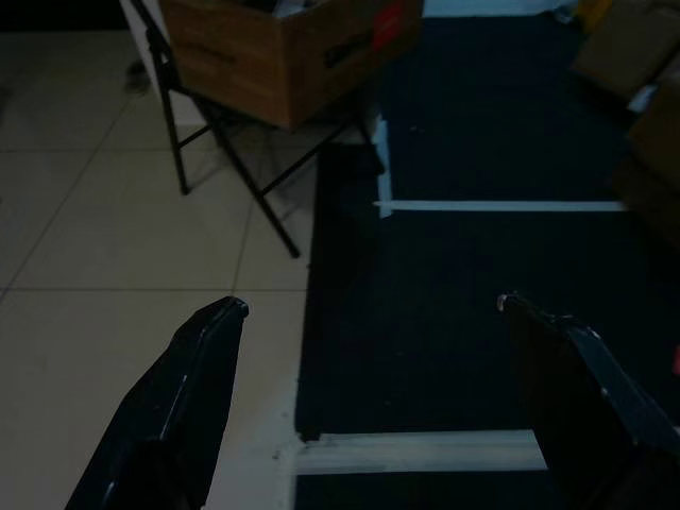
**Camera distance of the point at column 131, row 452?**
Its depth is about 2.4 inches.

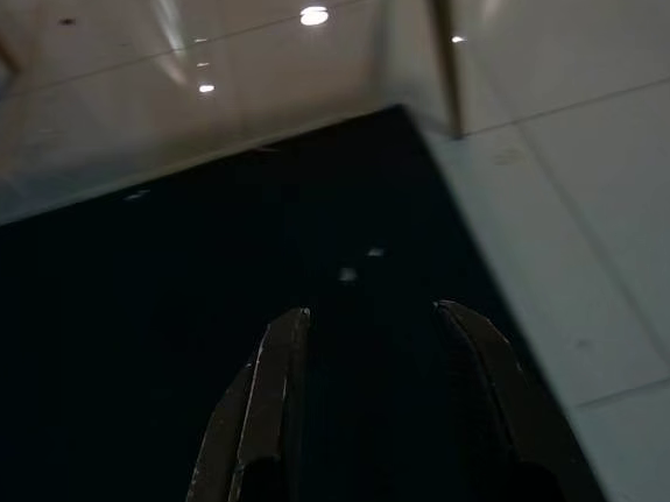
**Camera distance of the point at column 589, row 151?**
Its depth is about 35.5 inches.

